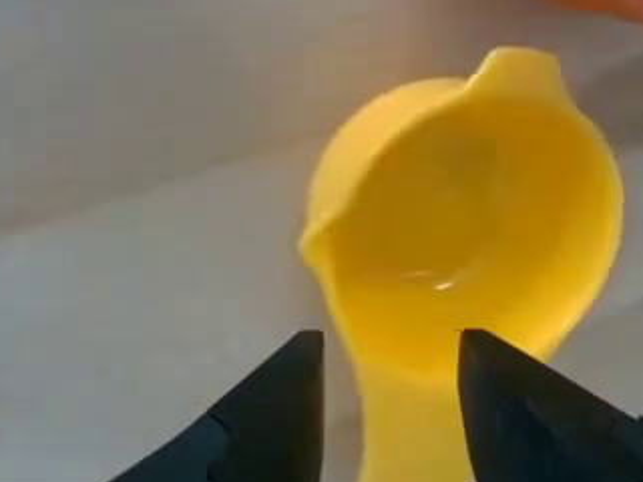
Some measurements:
**Question:** If we cropped this photo down to only its right half, would the handle @ x=418, y=472 still be in it?
**Answer:** yes

**Question:** If the photo is cropped starting at the lower edge, would the yellow measuring cup @ x=463, y=235 be removed before the handle @ x=418, y=472?
**Answer:** no

**Question:** Starting at the middle of the photo, does the path to the yellow measuring cup @ x=463, y=235 head away from or towards the left border?
**Answer:** away from

